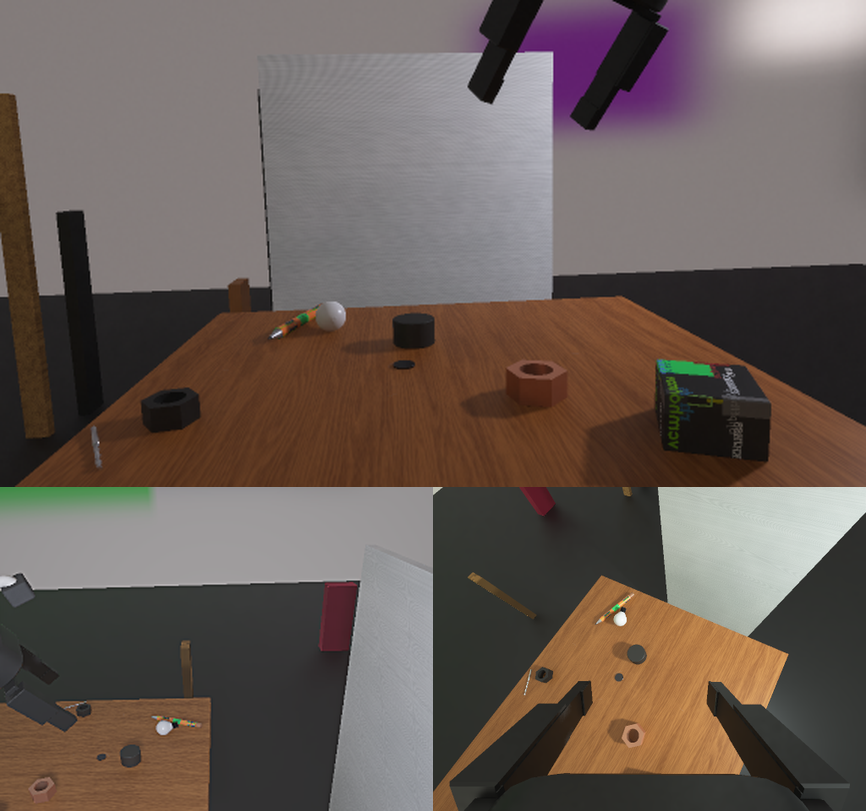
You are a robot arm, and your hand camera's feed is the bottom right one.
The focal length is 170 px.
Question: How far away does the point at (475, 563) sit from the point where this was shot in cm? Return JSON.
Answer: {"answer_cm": 194.9}

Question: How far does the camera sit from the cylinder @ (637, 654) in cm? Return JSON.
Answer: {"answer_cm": 38.3}

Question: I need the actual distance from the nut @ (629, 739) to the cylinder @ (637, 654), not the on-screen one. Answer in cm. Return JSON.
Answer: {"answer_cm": 17.2}

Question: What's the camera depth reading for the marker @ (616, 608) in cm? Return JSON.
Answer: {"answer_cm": 45.1}

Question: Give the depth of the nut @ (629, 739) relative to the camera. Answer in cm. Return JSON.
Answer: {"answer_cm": 34.2}

